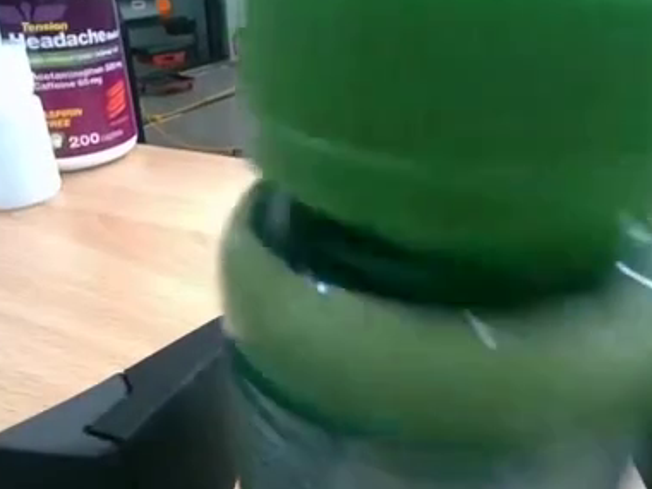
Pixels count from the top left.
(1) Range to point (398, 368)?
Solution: I'd estimate 5.4 cm.
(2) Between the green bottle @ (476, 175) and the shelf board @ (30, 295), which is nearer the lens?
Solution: the green bottle
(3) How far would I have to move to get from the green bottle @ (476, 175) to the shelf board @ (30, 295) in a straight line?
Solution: The distance is about 16.4 cm.
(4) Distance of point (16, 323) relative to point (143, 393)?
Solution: Around 11.5 cm.
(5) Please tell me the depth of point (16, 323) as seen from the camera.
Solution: Point (16, 323) sits about 16.6 cm away.
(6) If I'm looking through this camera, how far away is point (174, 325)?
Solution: It's about 16.4 cm away.
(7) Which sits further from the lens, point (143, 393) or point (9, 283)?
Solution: It would be point (9, 283).
